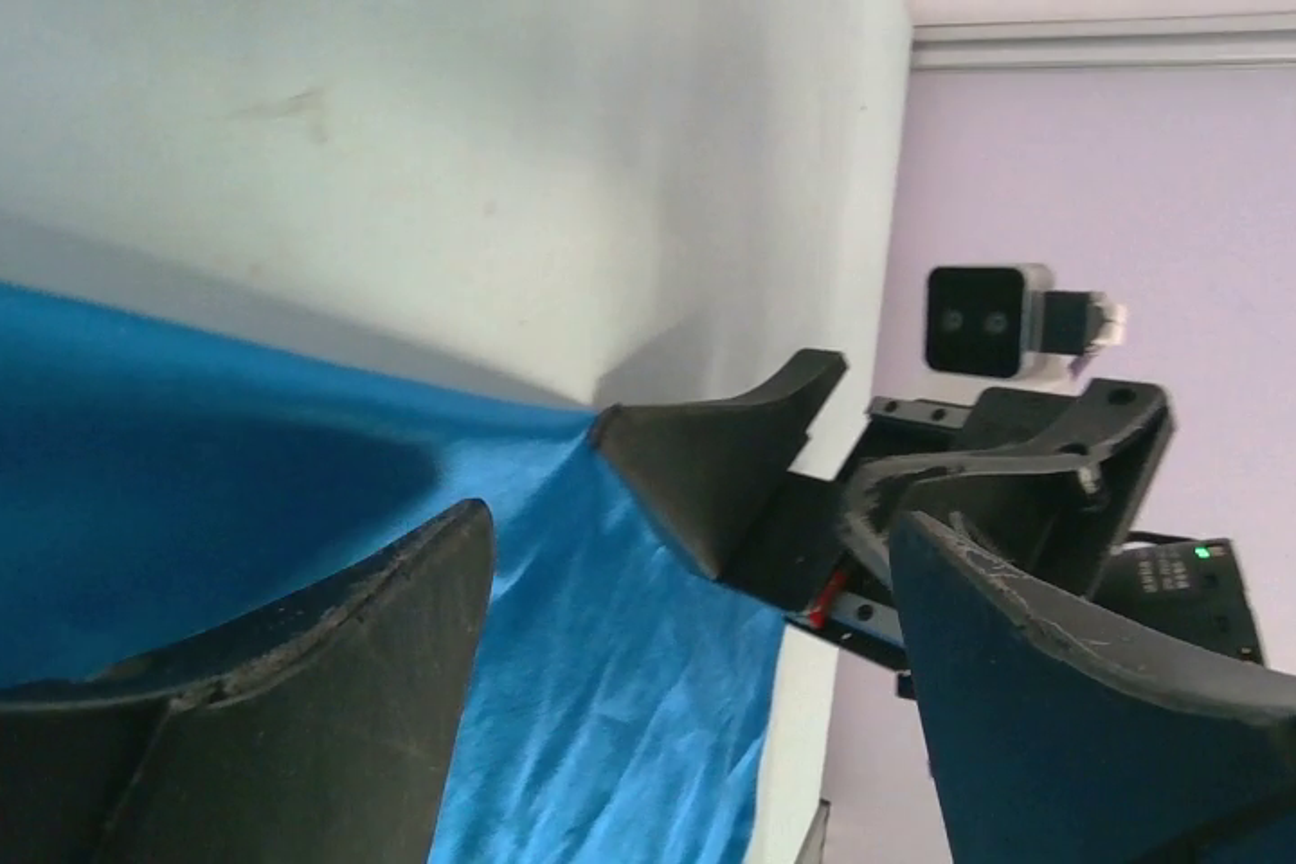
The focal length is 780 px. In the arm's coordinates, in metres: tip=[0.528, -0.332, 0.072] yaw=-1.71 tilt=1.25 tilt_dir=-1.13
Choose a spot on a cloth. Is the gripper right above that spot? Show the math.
Cloth: at (177, 467)
Where the gripper would land: (460, 487)
Offset right in the image ≈ -0.058 m
Offset up in the image ≈ 0.026 m
Image right, in the arm's axes = (cos(yaw), sin(yaw)) = (cos(-1.71), sin(-1.71)) = (-0.139, -0.990)
Image up, in the arm's axes = (-sin(yaw), cos(yaw)) = (0.990, -0.139)
Move = offset right × image right + offset up × image up = -0.058 × (-0.139, -0.990) + 0.026 × (0.990, -0.139) = (0.034, 0.054) m
Target = tip + move = (0.528, -0.332) + (0.034, 0.054) = (0.562, -0.278) m
Length of the move = √(0.034² + 0.054²) = 0.064 m
Lined up (within 0.02 m)? 0.064 ≥ 0.02, so no
